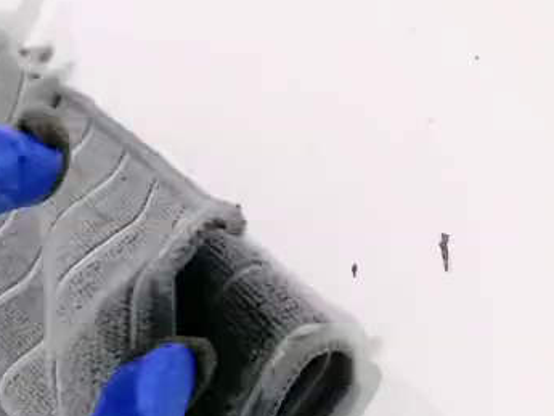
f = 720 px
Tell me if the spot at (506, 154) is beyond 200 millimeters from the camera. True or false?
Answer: False.
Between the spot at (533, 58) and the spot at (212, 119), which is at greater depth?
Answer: spot at (212, 119)
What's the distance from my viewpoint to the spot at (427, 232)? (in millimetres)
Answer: 171
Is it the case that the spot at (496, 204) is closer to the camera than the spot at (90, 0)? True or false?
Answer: True.
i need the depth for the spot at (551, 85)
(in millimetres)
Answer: 165
